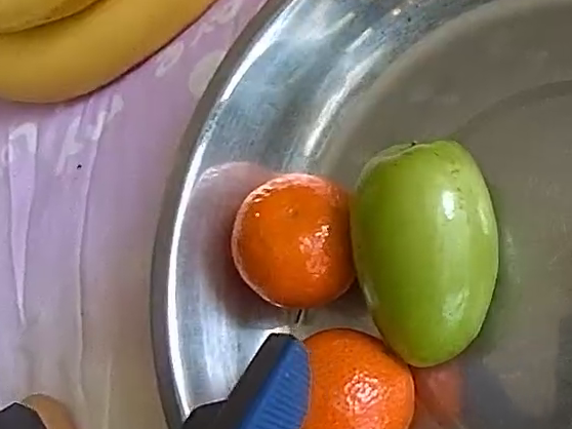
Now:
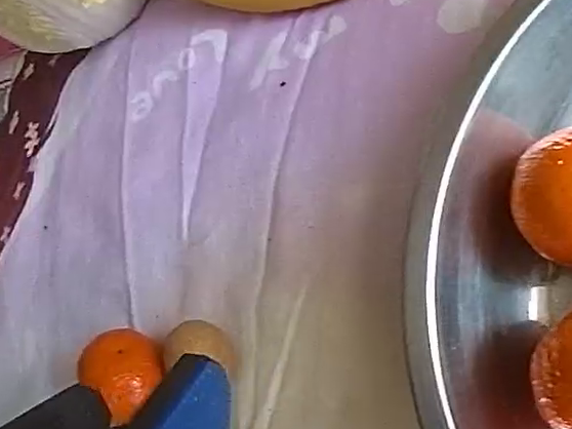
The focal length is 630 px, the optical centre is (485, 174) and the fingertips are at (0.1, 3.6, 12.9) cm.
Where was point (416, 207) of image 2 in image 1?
[157, 272]
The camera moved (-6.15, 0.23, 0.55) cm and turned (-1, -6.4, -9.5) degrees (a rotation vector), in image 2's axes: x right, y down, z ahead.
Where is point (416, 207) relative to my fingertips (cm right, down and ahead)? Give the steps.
Same point in image 1: (157, 272)
Lens distortion: too large to triangulate
Depth: about 16.8 cm
Right of the camera = (x - centre x) * depth / focal length = (416 - 485) * 16.8 / 630 = -1.8 cm
Down from the camera = (y - centre y) * depth / focal length = (207 - 174) * 16.8 / 630 = 0.9 cm
Offset = (right, down, depth) - fingertips = (-1.8, 0.9, 16.8) - (0.1, 3.6, 12.9) = (-1.9, -2.7, 3.9) cm
If I closed now, would that point be between the fingertips? no
